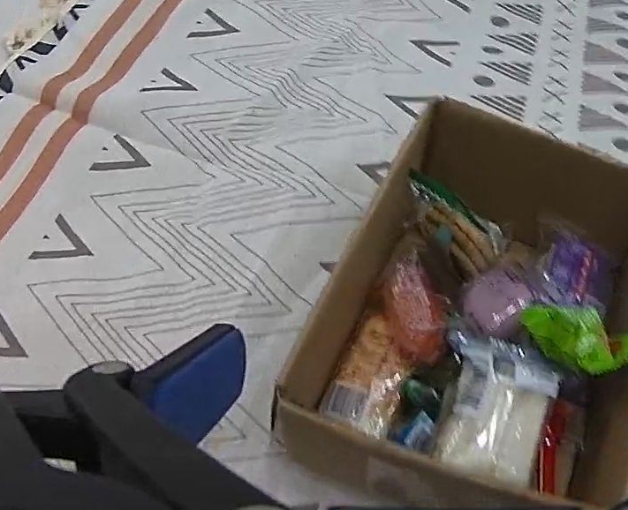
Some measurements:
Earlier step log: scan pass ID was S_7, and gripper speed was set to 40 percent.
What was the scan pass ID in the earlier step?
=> The scan pass ID was S_7.
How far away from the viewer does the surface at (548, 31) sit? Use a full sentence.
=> Judging by eye, the surface at (548, 31) is 56 cm from the camera.
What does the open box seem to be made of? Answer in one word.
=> Cardboard
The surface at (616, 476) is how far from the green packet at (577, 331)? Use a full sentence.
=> The Euclidean distance from the green packet at (577, 331) to the surface at (616, 476) measures 7 cm.
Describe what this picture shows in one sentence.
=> An open box holding a mix of colorful wrapped packets sits on a white patterned cloth, with part of a dark gripper with a blue pad at the lower left.
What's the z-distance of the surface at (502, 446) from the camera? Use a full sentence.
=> Along the camera's viewing axis, the surface at (502, 446) is 28 cm out.
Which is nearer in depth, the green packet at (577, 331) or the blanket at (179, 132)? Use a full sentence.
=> In this photo, of the green packet at (577, 331) and the blanket at (179, 132), the one closer to the camera is the green packet.
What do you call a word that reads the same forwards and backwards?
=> A word that reads the same in both directions is called a palindrome.
